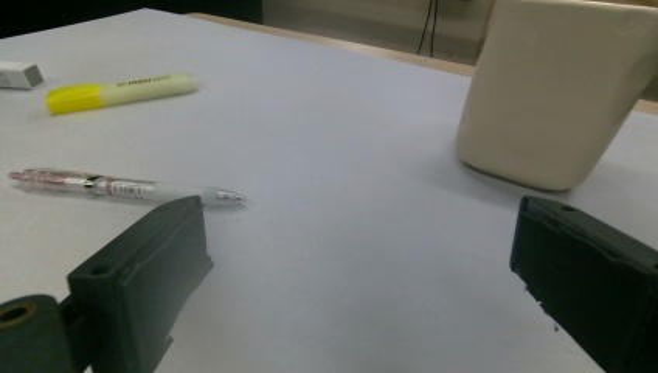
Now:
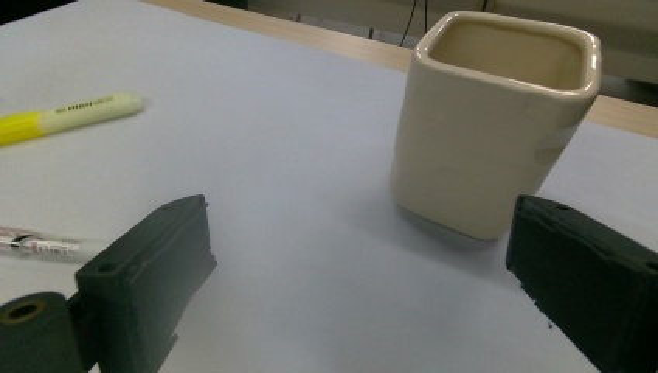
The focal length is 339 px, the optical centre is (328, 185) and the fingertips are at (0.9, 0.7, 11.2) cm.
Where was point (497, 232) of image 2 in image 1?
[569, 182]
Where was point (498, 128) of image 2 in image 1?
[587, 56]
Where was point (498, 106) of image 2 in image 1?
[590, 31]
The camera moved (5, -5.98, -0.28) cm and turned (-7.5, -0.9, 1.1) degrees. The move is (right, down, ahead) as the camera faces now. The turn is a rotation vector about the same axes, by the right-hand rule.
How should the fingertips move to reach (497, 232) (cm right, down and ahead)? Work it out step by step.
In image 1: (569, 182)
Lens distortion: small
Without the rotation = (569, 182) rotated by (7.5, 0.9, -1.1) degrees = (579, 132)
Shift in y = 132 - 232 = -100 px
Pixels from centre = 132 - 185 = -53 px
Depth = (focal length * move down - pixels from centre * move ahead) / shift = (339 * (-5.98) - (-53) * (-0.28)) / (-100) = (-2027.22 - 14.84) / (-100) = -2042.06 / (-100) = 20.4 cm
Right of the camera = (x - centre x) * depth / focal length = (497 - 328) * 20.4 / 339 = 10.2 cm
Down from the camera = (y - centre y) * depth / focal length = (232 - 185) * 20.4 / 339 = 2.8 cm
From the fingertips = (right, down, depth) - fingertips = (10.2, 2.8, 20.4) - (0.9, 0.7, 11.2) = (9.3, 2.1, 9.2) cm
Between the fingers? no
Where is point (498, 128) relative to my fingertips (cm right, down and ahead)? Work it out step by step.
In image 1: (587, 56)
Lens distortion: small
Without the rotation = (587, 56) rotated by (7.5, 0.9, -1.1) degrees = (609, -5)
Shift in y = -5 - 128 = -133 px
Pixels from centre = -5 - 185 = -190 px
Depth = (focal length * move down - pixels from centre * move ahead) / shift = (339 * (-5.98) - (-190) * (-0.28)) / (-133) = (-2027.22 - 53.2) / (-133) = -2080.42 / (-133) = 15.6 cm
Right of the camera = (x - centre x) * depth / focal length = (498 - 328) * 15.6 / 339 = 7.8 cm
Down from the camera = (y - centre y) * depth / focal length = (128 - 185) * 15.6 / 339 = -2.6 cm
From the fingertips = (right, down, depth) - fingertips = (7.8, -2.6, 15.6) - (0.9, 0.7, 11.2) = (6.9, -3.3, 4.4) cm
Between the fingers? no
